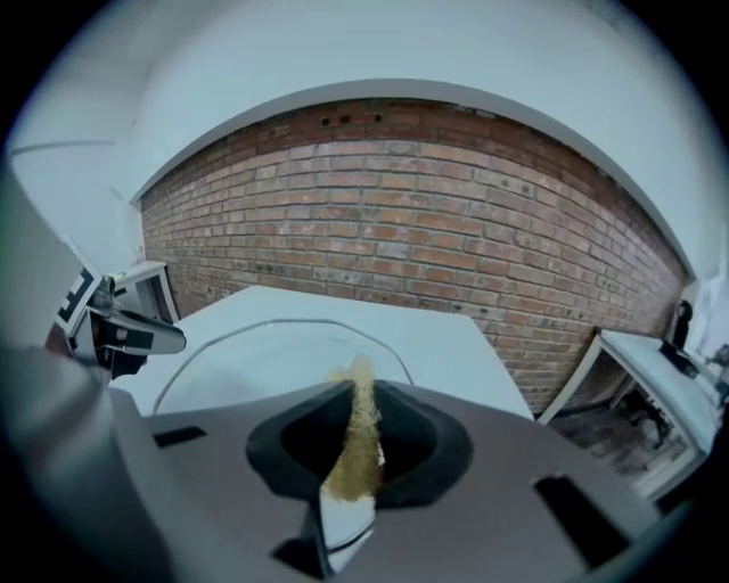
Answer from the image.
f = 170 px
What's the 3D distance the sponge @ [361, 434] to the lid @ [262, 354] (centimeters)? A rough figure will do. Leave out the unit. 29
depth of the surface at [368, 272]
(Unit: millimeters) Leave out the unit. 623
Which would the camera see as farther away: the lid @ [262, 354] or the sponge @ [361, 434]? lid
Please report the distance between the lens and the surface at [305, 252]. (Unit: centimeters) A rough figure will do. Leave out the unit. 64
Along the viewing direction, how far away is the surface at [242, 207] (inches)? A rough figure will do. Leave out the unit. 25
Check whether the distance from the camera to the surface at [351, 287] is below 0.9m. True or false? true
